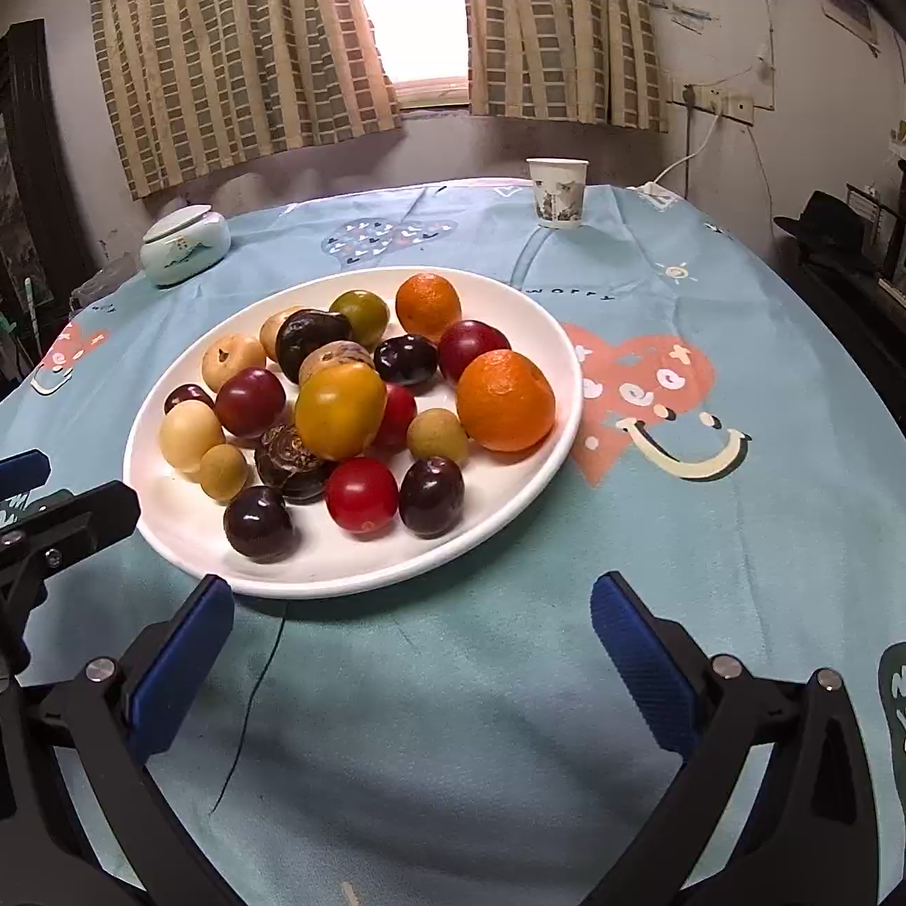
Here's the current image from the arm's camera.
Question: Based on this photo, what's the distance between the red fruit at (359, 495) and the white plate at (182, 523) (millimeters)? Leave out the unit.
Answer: 97

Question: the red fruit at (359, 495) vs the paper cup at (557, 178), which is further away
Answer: paper cup

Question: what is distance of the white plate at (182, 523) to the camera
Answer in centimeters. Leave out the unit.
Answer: 18.8

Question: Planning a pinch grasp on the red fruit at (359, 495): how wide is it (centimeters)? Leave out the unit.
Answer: 2.9

